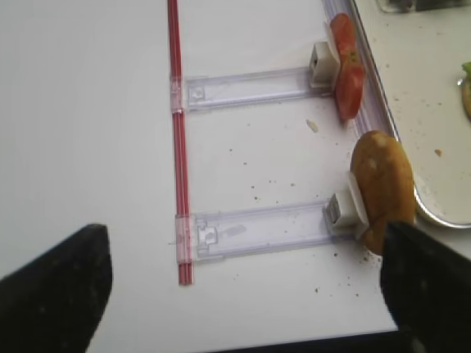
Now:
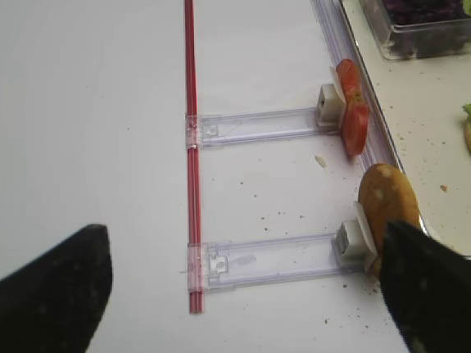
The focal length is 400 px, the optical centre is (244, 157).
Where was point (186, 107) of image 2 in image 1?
[169, 68]
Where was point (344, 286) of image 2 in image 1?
[335, 254]
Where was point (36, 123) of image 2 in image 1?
[9, 87]
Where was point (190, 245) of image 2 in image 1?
[178, 216]
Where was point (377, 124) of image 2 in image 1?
[372, 86]
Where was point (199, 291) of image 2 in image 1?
[188, 263]
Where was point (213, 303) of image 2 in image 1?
[203, 274]
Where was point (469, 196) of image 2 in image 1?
[464, 161]
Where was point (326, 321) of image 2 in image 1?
[316, 290]
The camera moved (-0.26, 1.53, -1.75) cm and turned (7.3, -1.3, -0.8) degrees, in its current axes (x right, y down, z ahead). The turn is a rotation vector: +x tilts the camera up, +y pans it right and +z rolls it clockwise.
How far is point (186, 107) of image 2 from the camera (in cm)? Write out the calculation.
Same point in image 1: (169, 68)
Lens distortion: small
With the camera's turn undone = (169, 68) rotated by (-7.3, 1.3, 0.8) degrees = (181, 120)
Shift in y = 120 - 107 = 13 px
Pixels from centre = 120 - 157 = -37 px
Depth = (focal length * move down - pixels from centre * move ahead) / shift = (400 * 1.53 - (-37) * (-1.75)) / 13 = (612 - 64.75) / 13 = 547.25 / 13 = 42.1 cm
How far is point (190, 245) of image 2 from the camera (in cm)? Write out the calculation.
Same point in image 1: (178, 216)
Lens distortion: small
With the camera's turn undone = (178, 216) rotated by (-7.3, 1.3, 0.8) degrees = (184, 268)
Shift in y = 268 - 245 = 23 px
Pixels from centre = 268 - 157 = 111 px
Depth = (focal length * move down - pixels from centre * move ahead) / shift = (400 * 1.53 - 111 * (-1.75)) / 23 = (612 - (-194.25)) / 23 = 806.25 / 23 = 35.1 cm
